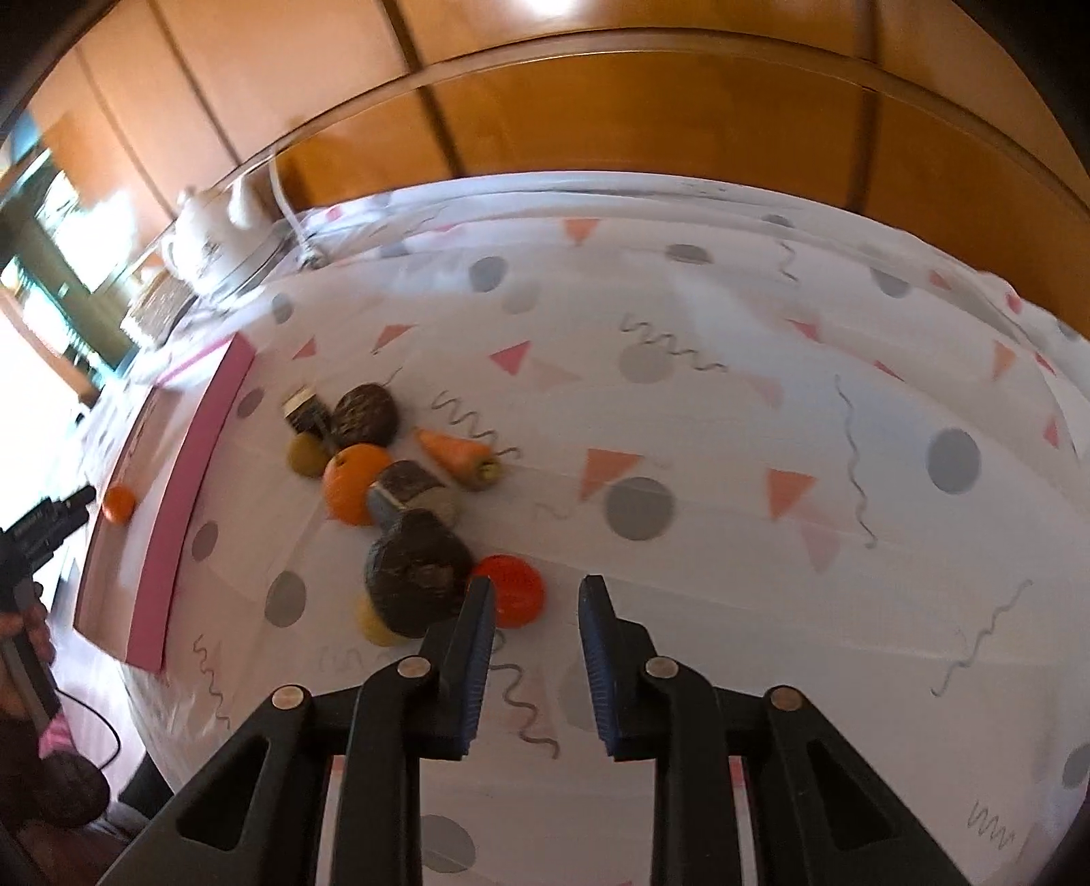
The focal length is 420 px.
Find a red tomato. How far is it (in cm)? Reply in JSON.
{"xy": [520, 589], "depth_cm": 15.3}
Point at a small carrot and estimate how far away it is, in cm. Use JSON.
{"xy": [471, 463], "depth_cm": 18.7}
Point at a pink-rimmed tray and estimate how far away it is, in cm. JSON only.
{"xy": [206, 395], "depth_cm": 25.8}
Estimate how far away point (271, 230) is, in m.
0.428
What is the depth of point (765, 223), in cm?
24.1
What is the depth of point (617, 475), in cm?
18.9
